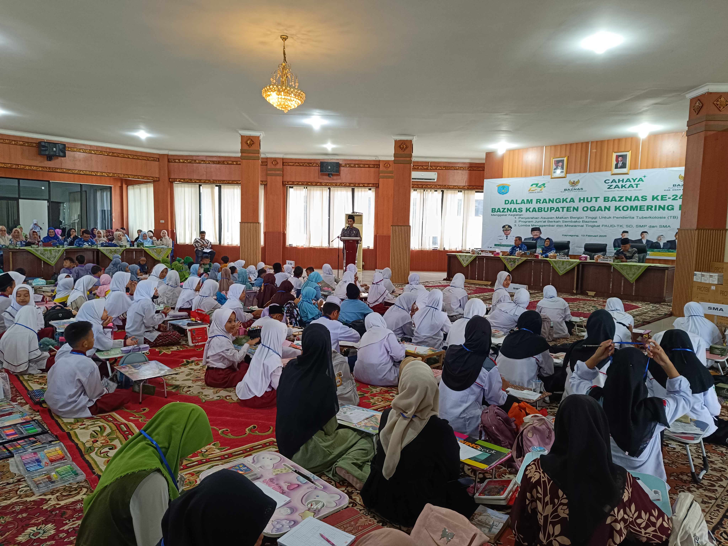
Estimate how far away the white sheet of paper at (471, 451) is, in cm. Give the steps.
Edge pixels: (457, 442), (481, 453)
Actual span: about 14.6 cm
Span in the image = sqrt((481 - 457)^2 + (453 - 442)^2) = 26 px
Focal length: about 460 px
Distance = focal length * actual span / span in the image = 460 * 14.6 / 26 = 258.3 cm
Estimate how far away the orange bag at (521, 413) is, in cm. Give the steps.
Edge pixels: (517, 430), (540, 411)
Actual span: about 20.2 cm
Span in the image = sqrt((540 - 517)^2 + (430 - 411)^2) = 30 px
Distance = focal length * actual span / span in the image = 460 * 20.2 / 30 = 309.7 cm
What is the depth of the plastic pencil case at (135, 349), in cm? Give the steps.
Edge pixels: (121, 351), (149, 347)
Actual span: about 28.1 cm
Span in the image = sqrt((149 - 121)^2 + (351 - 347)^2) = 28 px
Distance = focal length * actual span / span in the image = 460 * 28.1 / 28 = 461.6 cm
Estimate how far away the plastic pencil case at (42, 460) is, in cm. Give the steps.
Edge pixels: (16, 465), (66, 449)
Actual span: about 32.6 cm
Span in the image = sqrt((66 - 16)^2 + (465 - 449)^2) = 52 px
Distance = focal length * actual span / span in the image = 460 * 32.6 / 52 = 288.4 cm
